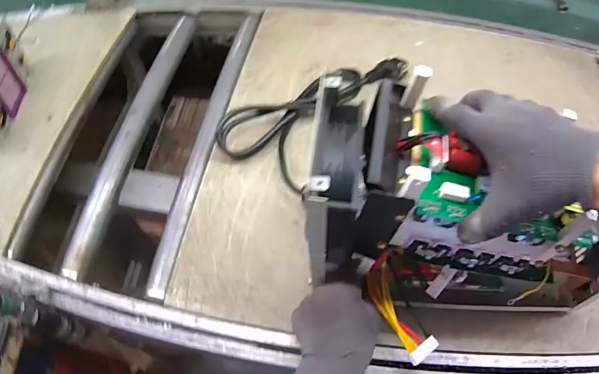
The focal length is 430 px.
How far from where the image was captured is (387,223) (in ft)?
1.213

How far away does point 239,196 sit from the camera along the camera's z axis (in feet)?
1.929

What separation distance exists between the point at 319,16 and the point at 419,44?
0.678 ft

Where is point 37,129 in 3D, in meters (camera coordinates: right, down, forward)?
(-0.486, -0.103, 0.680)

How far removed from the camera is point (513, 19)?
783 mm

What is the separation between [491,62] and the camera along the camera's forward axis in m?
0.699

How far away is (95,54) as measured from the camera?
2.603ft

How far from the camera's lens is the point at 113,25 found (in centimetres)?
84.5

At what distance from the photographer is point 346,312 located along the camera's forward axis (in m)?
0.395

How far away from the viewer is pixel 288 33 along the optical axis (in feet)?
2.516

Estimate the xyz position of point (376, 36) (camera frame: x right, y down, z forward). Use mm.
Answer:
(143, -278, 746)

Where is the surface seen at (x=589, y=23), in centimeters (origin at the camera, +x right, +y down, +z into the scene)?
(68.4, -37.9, 78.2)

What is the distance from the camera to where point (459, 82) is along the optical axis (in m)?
0.669
